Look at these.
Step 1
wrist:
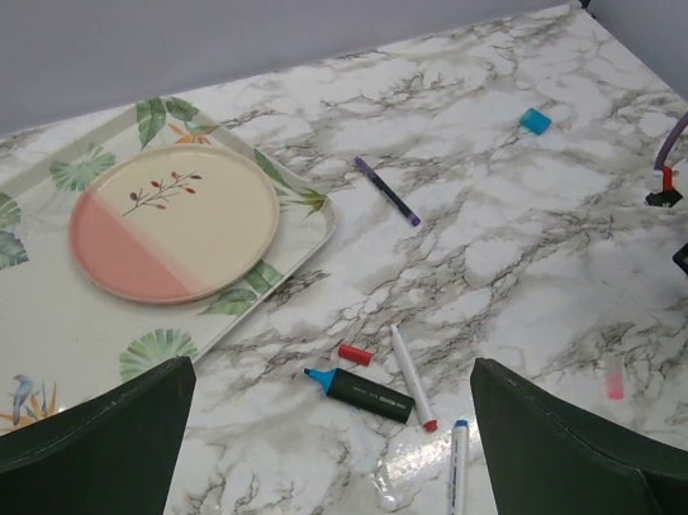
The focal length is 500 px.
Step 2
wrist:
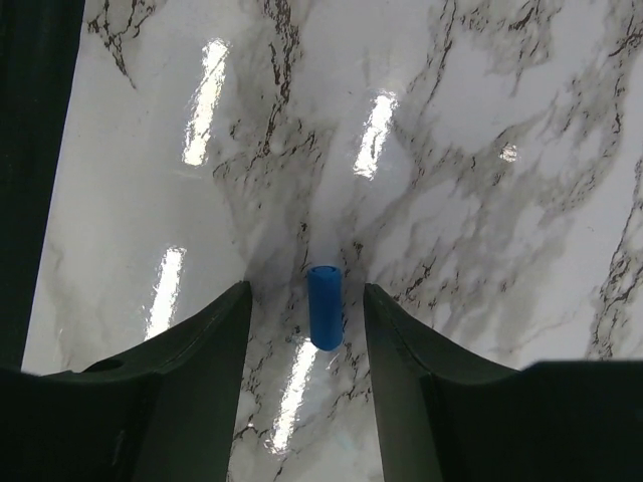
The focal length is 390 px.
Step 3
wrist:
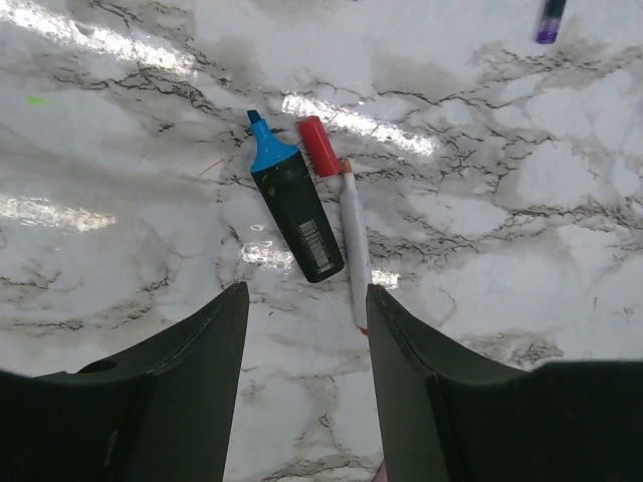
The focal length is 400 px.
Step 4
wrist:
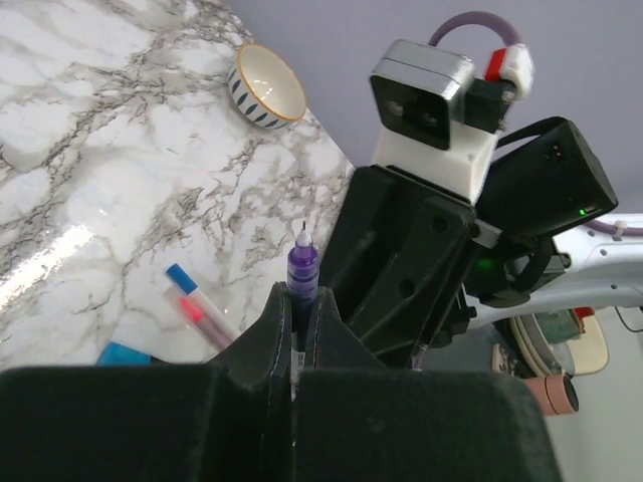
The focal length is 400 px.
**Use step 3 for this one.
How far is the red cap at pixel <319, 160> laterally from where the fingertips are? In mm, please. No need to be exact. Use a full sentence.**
The sideways correction needed to align the end effector with the red cap at pixel <319, 160> is 4 millimetres right.

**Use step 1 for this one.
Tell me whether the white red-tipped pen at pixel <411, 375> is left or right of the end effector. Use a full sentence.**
To center on the white red-tipped pen at pixel <411, 375>, the arm must translate right.

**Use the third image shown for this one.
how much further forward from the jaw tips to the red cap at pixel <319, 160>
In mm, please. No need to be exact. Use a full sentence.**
The red cap at pixel <319, 160> lies ahead of the gripper tips, along the gripper axis, by 87 millimetres.

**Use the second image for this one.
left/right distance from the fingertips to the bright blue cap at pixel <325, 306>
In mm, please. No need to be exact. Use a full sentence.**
The lateral offset of the bright blue cap at pixel <325, 306> from the gripper fingertips is 7 millimetres right.

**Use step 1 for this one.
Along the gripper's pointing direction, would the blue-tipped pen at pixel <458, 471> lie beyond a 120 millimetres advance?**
no

